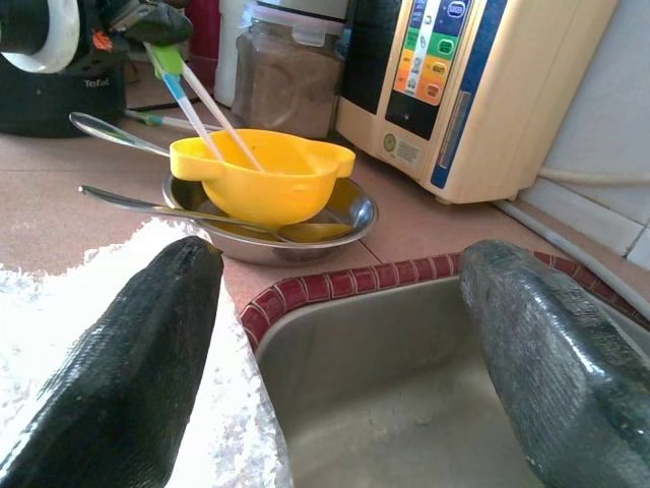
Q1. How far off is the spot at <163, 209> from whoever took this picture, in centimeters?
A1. Roughly 25.7 cm.

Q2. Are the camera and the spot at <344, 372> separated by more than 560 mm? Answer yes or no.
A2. no

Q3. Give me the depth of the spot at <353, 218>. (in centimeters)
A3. The depth is 32.7 cm.

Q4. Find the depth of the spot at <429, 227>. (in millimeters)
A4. Depth: 384 mm.

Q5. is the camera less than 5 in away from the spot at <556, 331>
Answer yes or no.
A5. yes

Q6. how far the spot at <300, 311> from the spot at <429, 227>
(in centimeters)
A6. Just about 17.1 cm.

